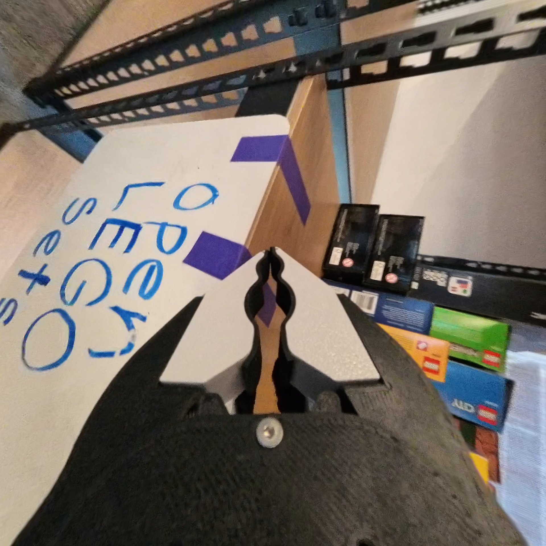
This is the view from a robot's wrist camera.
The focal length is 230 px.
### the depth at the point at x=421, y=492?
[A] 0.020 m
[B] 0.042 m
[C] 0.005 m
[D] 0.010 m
B

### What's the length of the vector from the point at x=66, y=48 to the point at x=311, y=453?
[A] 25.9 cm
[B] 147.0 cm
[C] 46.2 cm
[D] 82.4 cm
D

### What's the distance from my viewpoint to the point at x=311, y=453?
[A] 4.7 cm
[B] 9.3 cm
A

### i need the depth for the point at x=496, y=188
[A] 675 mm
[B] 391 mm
A

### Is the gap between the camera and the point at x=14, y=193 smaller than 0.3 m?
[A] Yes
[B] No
B

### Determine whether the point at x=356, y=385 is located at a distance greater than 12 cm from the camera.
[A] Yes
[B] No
B

